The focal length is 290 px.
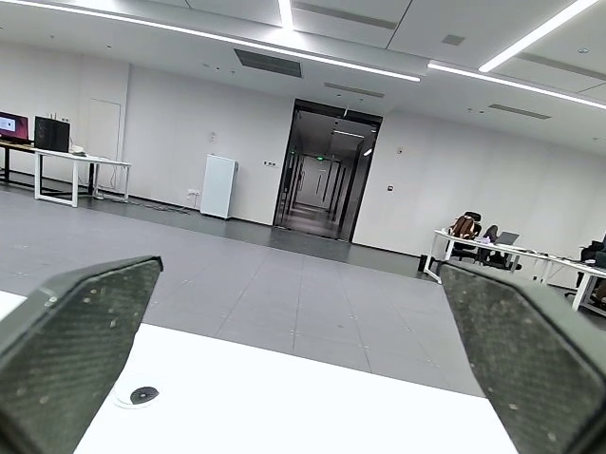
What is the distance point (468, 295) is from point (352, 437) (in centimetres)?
33.4

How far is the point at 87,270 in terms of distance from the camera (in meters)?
0.07

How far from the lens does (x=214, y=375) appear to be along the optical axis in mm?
379

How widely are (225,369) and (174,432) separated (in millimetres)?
112

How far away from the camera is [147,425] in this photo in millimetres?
285

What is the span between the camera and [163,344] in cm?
42.2

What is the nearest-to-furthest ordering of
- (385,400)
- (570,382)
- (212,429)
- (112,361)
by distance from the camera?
(570,382), (112,361), (212,429), (385,400)

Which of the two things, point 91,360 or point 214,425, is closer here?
point 91,360

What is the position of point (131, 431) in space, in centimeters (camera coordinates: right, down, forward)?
(-17.2, 20.6, 27.6)

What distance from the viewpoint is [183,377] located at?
36.5 centimetres

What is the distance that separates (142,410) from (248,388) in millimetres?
123

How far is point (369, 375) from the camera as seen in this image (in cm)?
44.4

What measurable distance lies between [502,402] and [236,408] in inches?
13.53

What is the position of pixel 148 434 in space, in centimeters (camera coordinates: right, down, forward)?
(-15.6, 20.9, 27.7)

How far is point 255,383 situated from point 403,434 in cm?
19.6

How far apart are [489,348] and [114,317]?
0.09 meters

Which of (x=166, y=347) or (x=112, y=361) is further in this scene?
(x=166, y=347)

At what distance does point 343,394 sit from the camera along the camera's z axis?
0.39m

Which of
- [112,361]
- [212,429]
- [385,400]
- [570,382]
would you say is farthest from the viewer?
[385,400]

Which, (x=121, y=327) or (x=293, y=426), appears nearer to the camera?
(x=121, y=327)

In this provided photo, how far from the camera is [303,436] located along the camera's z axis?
0.31 m

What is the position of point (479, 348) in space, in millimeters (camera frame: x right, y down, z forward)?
(46, 31, 73)

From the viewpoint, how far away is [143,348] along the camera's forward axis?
40.3 centimetres
